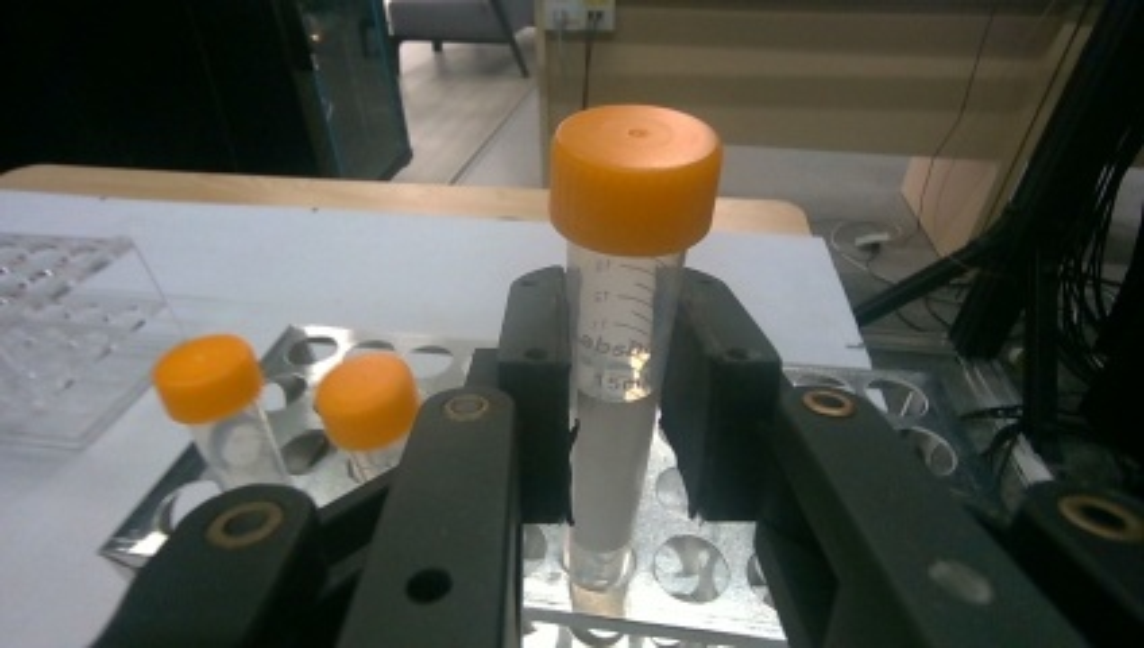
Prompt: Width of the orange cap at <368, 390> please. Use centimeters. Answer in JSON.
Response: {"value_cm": 1.9}

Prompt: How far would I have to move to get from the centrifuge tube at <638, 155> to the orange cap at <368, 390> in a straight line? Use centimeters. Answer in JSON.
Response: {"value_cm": 8.5}

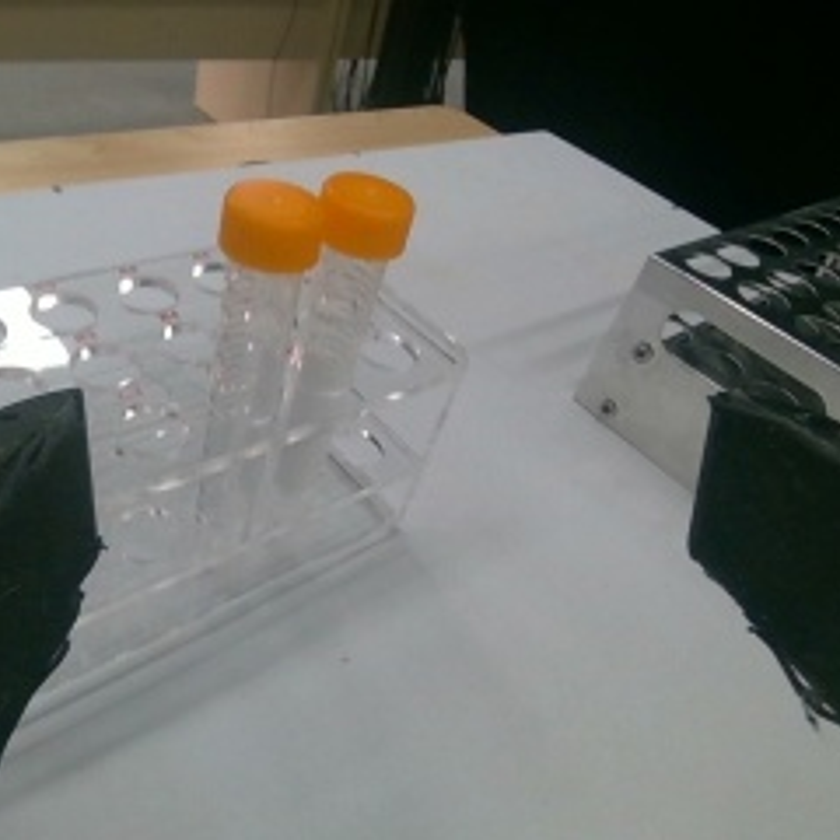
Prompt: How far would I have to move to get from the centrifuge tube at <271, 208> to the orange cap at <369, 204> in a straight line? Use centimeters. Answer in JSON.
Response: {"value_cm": 2.3}

